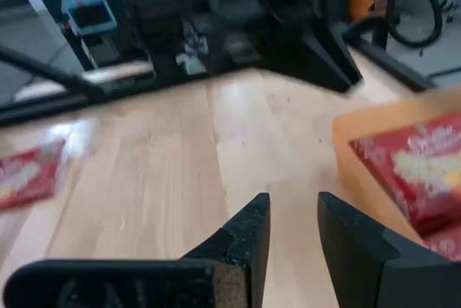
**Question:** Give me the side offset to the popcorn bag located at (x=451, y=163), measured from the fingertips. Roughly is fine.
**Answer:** About 15 cm right, I think.

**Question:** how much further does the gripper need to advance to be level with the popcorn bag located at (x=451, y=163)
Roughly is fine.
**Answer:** About 13 cm along the axis.

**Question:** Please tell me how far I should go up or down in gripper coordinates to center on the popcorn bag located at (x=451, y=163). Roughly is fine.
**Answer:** Move 4 cm down.

